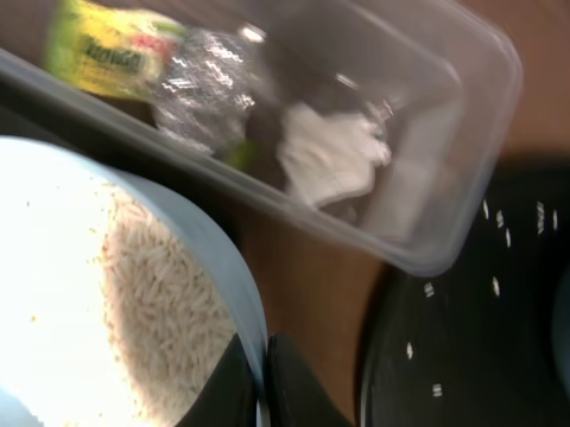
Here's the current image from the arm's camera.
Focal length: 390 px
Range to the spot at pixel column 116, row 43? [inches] 9.0
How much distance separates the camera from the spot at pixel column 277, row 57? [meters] 0.274
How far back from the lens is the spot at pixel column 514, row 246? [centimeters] 31.1
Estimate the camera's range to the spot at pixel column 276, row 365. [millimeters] 74
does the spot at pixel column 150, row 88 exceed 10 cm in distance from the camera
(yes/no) Yes
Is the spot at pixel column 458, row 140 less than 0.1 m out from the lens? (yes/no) No
